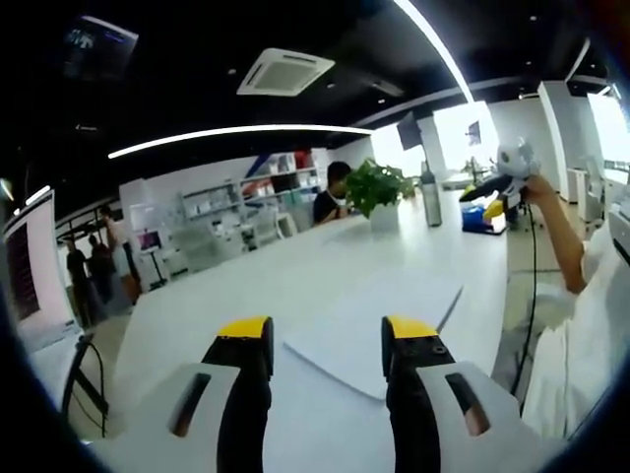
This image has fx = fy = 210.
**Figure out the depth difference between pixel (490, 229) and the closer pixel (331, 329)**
212 mm.

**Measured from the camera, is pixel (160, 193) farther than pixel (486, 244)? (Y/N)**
Y.

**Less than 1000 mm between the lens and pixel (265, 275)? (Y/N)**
Y.

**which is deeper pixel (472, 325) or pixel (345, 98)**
Pixel (345, 98).

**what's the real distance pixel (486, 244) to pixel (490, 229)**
135 mm.

